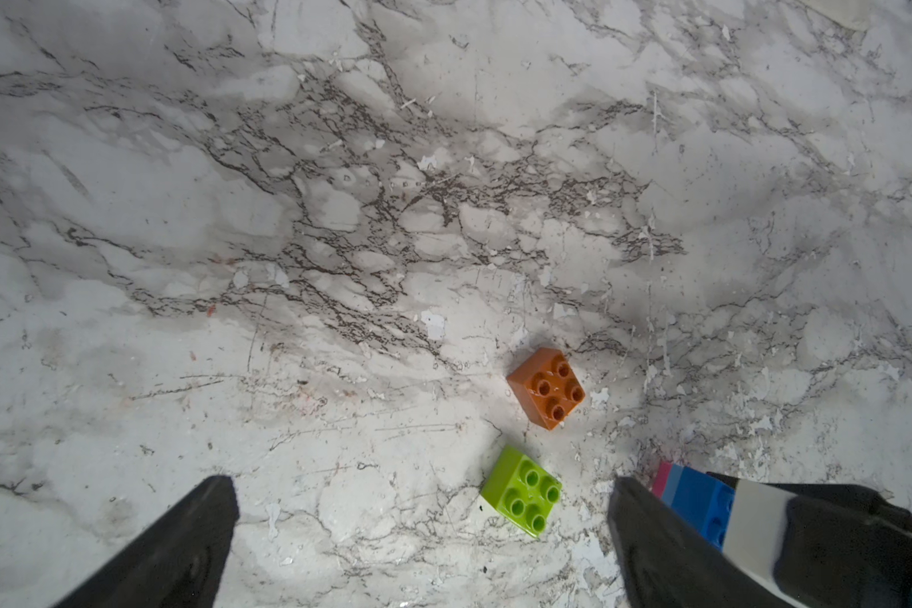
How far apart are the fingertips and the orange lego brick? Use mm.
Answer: 143
